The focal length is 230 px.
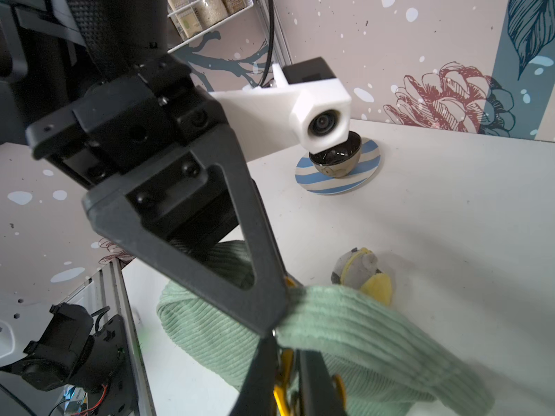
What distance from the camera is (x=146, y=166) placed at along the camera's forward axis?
9.9 centimetres

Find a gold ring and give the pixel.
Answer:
(284, 368)

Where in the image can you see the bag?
(348,325)

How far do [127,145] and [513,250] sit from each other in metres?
0.425

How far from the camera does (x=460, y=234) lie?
1.094 feet

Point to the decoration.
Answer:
(362, 274)

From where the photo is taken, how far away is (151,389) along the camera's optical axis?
0.368 metres

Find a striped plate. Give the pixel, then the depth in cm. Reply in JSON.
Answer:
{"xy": [338, 181], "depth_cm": 50.2}

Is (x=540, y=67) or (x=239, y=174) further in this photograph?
(x=540, y=67)

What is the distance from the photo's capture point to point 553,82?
36.2 centimetres

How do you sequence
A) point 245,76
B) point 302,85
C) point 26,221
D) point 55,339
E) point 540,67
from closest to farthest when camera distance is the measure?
point 302,85, point 55,339, point 540,67, point 26,221, point 245,76

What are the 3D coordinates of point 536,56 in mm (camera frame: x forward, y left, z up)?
(361, -422, 231)

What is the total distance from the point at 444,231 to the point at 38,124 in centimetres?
43.1

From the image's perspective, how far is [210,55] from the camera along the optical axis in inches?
24.79

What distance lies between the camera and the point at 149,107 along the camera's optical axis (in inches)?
3.53

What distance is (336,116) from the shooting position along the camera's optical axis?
0.435ft

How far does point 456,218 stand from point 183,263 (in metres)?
0.409

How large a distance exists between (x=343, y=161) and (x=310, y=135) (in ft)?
1.098

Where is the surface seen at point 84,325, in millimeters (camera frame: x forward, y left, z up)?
(369, 294, -167)

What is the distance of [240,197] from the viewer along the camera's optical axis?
0.311 ft

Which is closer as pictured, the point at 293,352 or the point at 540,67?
the point at 293,352
